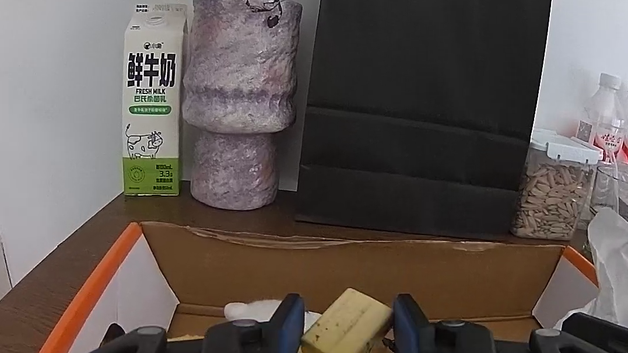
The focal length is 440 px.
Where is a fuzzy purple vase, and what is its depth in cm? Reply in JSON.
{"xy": [238, 83], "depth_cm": 42.9}
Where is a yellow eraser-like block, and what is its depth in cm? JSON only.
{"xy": [339, 341], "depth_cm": 13.5}
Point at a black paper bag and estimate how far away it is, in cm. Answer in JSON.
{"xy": [430, 41], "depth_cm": 43.9}
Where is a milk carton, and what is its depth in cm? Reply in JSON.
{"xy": [154, 38], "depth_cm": 43.9}
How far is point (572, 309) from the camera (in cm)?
29.8
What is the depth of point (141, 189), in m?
0.493
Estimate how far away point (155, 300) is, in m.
0.262
